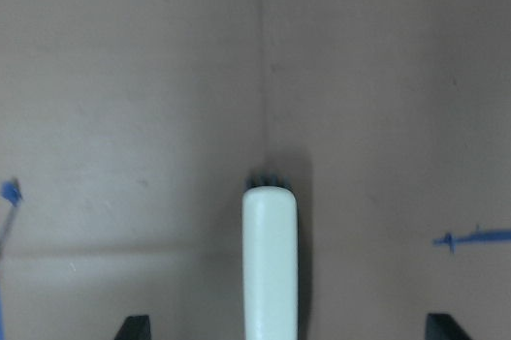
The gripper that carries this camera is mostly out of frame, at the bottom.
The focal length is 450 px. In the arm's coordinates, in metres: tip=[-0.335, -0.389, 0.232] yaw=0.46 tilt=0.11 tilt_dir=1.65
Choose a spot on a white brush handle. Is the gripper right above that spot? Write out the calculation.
White brush handle: at (270, 206)
Spot straight below the gripper: (265, 236)
Offset right in the picture: about 0.003 m
Offset up in the picture: about 0.023 m
Picture right, in the arm's axes = (cos(yaw), sin(yaw)) = (cos(0.46), sin(0.46)) = (0.896, 0.444)
Picture up, in the arm's axes = (-sin(yaw), cos(yaw)) = (-0.444, 0.896)
Move = offset right * picture right + offset up * picture up = 0.003 * (0.896, 0.444) + 0.023 * (-0.444, 0.896) = (-0.008, 0.022) m
New position = tip + move = (-0.335, -0.389) + (-0.008, 0.022) = (-0.343, -0.367) m
Distance to move = sqrt((-0.008)^2 + 0.022^2) = 0.023 m
Lined up (within 0.02 m)? 0.023 >= 0.02, so no
